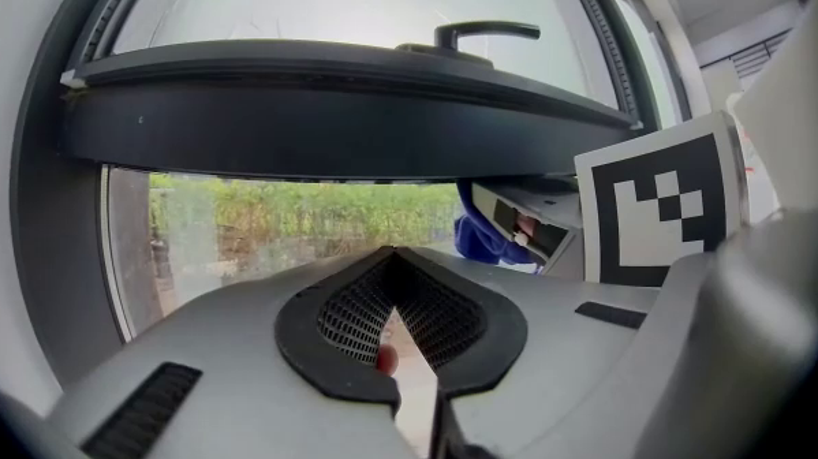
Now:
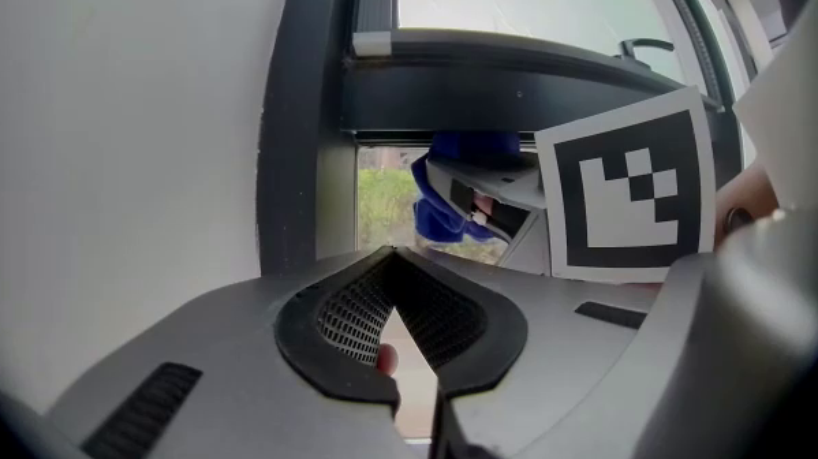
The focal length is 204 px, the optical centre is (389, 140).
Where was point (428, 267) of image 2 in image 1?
on the gripper
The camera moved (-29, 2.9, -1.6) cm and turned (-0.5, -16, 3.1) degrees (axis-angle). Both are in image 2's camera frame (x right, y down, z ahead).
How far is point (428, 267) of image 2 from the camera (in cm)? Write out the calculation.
Same point in image 1: it moves with the camera, so can't triangulate
Depth ≈ 8.0 cm
